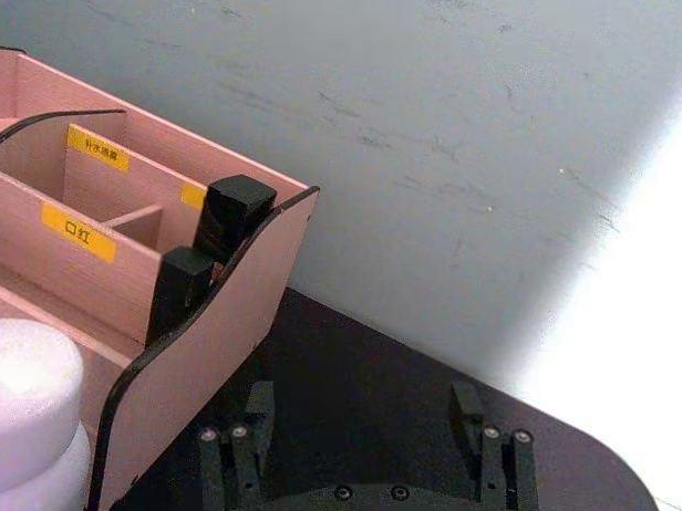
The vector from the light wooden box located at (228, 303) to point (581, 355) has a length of 335 mm.
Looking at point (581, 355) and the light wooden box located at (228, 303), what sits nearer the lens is the light wooden box located at (228, 303).
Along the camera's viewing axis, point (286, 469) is 269 mm out.
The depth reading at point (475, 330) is 424 mm.
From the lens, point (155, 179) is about 284 mm away.
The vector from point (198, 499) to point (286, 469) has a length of 55 mm.
